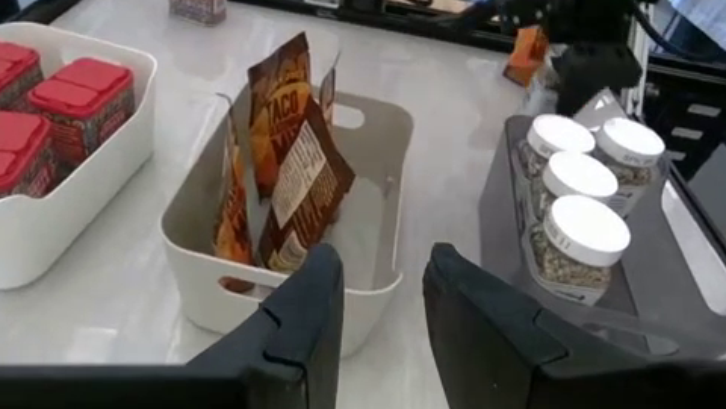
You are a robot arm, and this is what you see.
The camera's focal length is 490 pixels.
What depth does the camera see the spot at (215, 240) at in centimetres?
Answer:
about 28.1 centimeters
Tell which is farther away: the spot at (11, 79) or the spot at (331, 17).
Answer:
the spot at (331, 17)
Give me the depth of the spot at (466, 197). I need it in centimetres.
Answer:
about 46.1 centimeters
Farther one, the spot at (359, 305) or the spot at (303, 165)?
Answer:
the spot at (303, 165)
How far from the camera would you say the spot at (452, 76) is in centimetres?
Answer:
about 63.1 centimeters
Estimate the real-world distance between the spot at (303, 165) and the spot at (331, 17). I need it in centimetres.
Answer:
about 46.0 centimeters
